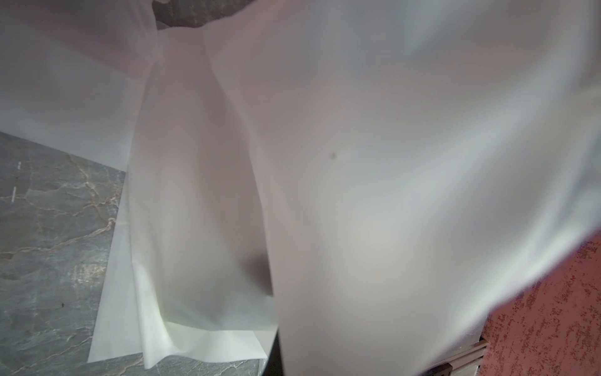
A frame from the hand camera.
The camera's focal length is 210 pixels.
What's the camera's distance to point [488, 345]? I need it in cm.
61.4cm
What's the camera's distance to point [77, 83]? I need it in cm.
13.5cm
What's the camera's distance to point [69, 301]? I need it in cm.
15.6cm
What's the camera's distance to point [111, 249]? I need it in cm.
16.2cm
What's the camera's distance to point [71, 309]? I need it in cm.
15.8cm
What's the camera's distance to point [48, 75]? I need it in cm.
12.9cm
